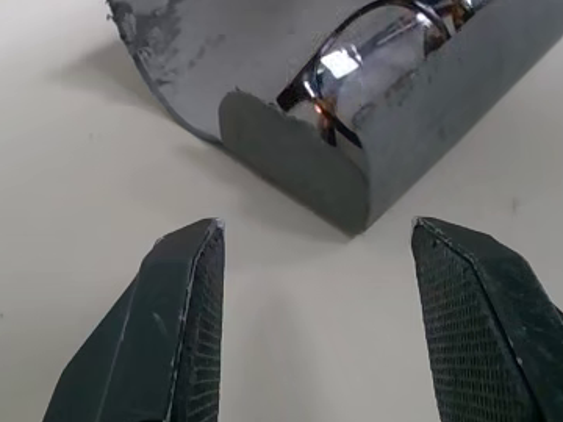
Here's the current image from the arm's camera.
**Question:** Report the depth value at pixel (210, 174).
A. 18.7 centimetres B. 10.7 centimetres
**Answer:** A

**Question:** Pixel (535, 335) is less than 3 centimetres from camera, true?
A. Yes B. No
**Answer:** B

**Question:** From where this photo was taken, how far away is pixel (157, 255)?
A. 17.2 centimetres B. 8.5 centimetres
**Answer:** B

**Question:** Is pixel (322, 77) less than 40 centimetres away from where the picture was taken?
A. No B. Yes
**Answer:** B

